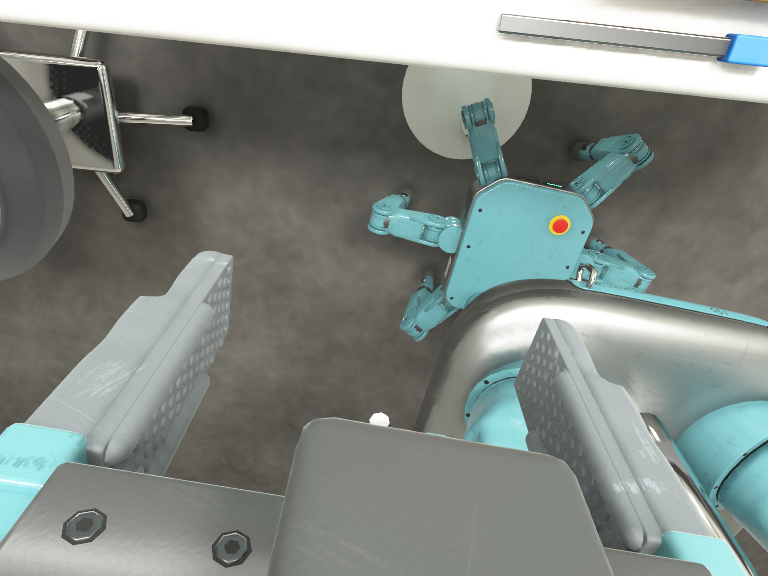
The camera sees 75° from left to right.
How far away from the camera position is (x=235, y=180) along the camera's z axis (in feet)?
4.48

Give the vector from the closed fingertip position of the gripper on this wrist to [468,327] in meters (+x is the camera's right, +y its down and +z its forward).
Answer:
(0.098, 0.034, 0.420)

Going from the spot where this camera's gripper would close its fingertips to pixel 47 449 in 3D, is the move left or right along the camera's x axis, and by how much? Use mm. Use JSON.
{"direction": "left", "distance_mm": 52}

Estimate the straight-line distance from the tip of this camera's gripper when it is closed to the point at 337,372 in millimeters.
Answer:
1557

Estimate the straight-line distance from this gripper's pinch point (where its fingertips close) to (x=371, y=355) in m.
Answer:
1.50

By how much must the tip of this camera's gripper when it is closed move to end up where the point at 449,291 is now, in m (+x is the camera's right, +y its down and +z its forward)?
(0.159, -0.003, 1.055)

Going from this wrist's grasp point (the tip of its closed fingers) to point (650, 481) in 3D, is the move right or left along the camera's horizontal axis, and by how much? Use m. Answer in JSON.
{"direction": "right", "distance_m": 0.054}

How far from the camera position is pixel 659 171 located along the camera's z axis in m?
1.32

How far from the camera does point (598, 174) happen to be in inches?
42.95

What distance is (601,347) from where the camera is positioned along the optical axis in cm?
55.6

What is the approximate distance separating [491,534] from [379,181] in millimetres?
1347

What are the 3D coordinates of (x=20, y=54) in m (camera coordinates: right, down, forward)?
(-0.798, -0.513, 1.098)

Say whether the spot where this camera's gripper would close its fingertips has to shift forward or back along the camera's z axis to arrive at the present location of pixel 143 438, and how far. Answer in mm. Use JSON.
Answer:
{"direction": "back", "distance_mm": 58}

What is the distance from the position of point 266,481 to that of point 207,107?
1396 millimetres

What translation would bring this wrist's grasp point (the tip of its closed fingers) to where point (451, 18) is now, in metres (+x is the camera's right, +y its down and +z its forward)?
(0.068, -0.282, 0.345)

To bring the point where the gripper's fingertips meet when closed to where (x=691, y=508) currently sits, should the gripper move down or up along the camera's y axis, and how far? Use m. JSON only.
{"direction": "down", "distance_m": 0.032}

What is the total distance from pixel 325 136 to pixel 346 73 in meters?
0.16

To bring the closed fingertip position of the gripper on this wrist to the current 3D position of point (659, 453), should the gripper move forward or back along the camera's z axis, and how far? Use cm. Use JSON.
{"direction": "back", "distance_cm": 4.8}

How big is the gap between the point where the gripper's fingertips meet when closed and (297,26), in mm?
457

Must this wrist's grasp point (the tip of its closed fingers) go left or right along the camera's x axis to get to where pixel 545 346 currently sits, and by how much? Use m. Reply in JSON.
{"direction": "right", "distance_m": 0.048}
